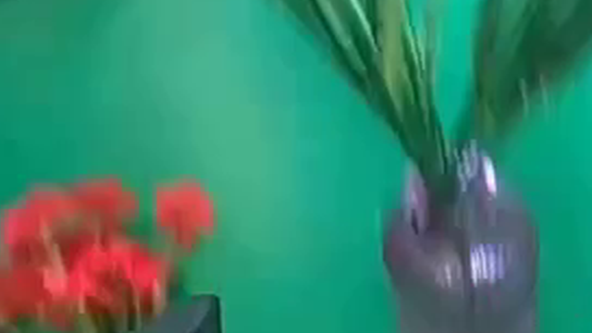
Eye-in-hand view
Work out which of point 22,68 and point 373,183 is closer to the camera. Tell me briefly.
It's point 373,183.
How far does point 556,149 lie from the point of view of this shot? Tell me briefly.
Point 556,149 sits about 37.2 cm away.
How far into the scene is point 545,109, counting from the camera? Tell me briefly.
About 38.8 cm.
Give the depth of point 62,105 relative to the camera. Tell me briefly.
Depth: 48.5 cm.
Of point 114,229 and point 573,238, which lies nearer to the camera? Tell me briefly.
Point 573,238 is nearer the lens.
